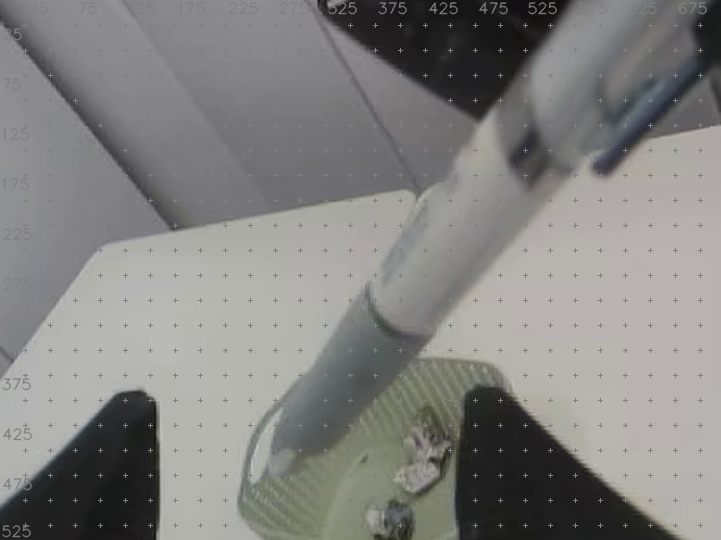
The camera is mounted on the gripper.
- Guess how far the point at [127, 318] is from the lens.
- roughly 1141 mm
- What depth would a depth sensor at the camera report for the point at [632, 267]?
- roughly 768 mm
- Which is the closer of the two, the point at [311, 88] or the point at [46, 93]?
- the point at [311, 88]
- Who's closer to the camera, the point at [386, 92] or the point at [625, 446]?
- the point at [625, 446]
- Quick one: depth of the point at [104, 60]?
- roughly 1359 mm
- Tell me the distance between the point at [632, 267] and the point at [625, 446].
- roughly 181 mm
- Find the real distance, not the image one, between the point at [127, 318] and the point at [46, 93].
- roughly 498 mm
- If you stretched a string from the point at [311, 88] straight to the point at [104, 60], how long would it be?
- roughly 384 mm
